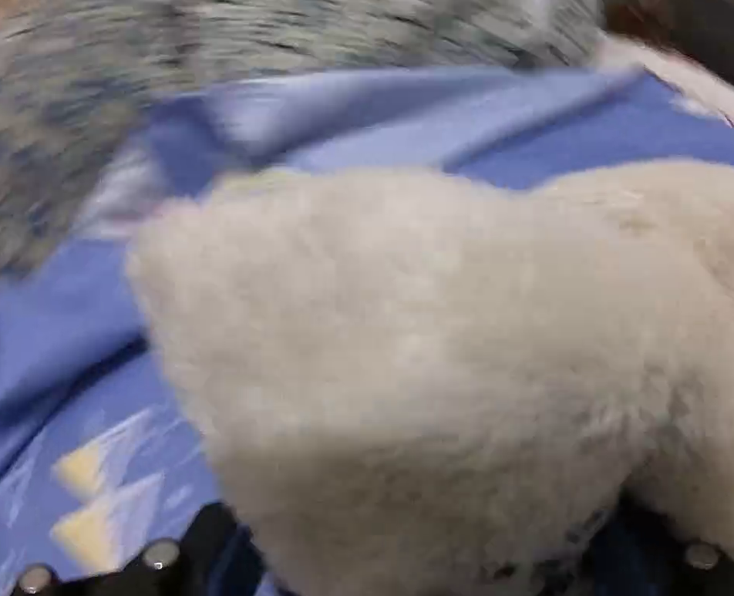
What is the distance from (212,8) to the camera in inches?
11.12

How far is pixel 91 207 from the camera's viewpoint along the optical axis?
0.281m

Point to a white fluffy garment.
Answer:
(538,350)

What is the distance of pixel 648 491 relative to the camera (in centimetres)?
7.5

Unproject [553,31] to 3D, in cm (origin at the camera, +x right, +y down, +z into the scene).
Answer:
(13.5, -21.1, 30.6)

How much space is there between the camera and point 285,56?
11.42 inches

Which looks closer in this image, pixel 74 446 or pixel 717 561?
pixel 717 561

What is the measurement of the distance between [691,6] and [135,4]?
1.604 feet

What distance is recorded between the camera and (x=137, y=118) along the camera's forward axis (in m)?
0.279

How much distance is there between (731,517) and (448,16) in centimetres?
34.1

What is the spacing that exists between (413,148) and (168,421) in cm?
21.1

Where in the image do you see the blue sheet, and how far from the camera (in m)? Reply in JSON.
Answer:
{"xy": [60, 350], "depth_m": 0.233}

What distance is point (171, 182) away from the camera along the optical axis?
0.980 ft

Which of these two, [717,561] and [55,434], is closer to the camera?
[717,561]

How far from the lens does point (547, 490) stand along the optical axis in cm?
6.7

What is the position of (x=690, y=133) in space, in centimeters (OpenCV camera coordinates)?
(22.2, -12.5, 26.5)

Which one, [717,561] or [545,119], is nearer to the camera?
[717,561]

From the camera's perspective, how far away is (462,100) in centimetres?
30.6

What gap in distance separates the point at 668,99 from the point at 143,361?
0.410m
